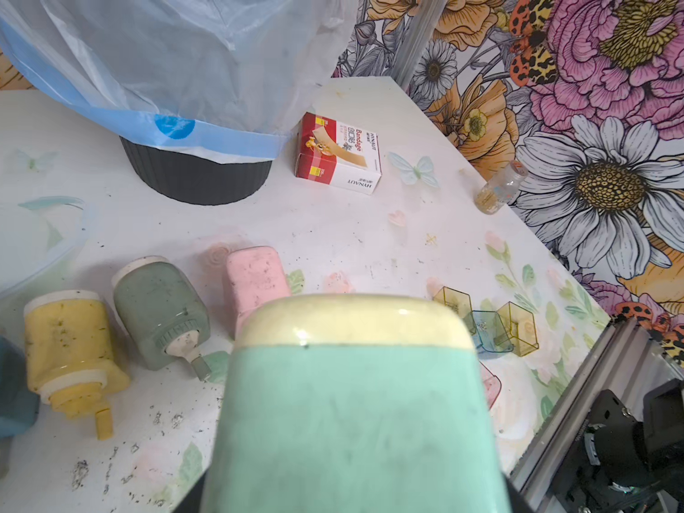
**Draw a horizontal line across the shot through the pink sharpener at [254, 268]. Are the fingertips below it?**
Yes.

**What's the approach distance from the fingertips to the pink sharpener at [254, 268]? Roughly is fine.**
Around 20 cm.

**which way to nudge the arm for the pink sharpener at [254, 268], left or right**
Left.

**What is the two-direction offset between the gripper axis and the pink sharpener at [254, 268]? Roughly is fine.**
Left by 10 cm and down by 5 cm.

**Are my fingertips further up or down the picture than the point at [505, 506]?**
Up.

